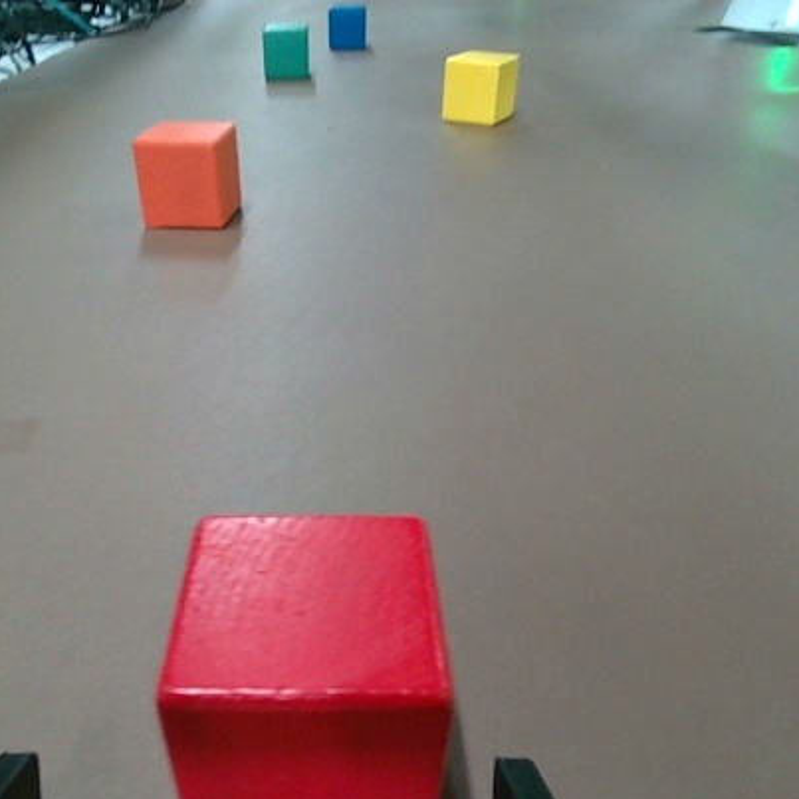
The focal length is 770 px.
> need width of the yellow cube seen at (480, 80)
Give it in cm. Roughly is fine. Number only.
6
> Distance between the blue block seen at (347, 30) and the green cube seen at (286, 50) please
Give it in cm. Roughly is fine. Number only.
23
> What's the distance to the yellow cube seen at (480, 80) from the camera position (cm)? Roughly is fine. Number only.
64
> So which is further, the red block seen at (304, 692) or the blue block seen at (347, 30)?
blue block
